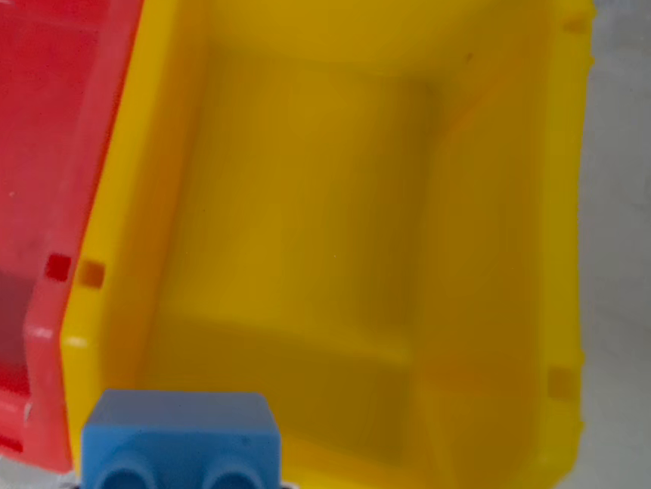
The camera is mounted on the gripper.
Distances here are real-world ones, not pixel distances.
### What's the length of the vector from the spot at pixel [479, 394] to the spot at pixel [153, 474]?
10.7 centimeters.

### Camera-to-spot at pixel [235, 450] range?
7.6 centimeters.

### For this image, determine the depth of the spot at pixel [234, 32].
19.9 centimeters.

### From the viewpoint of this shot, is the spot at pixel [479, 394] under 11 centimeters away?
No.

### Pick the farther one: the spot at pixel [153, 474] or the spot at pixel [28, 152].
The spot at pixel [28, 152].

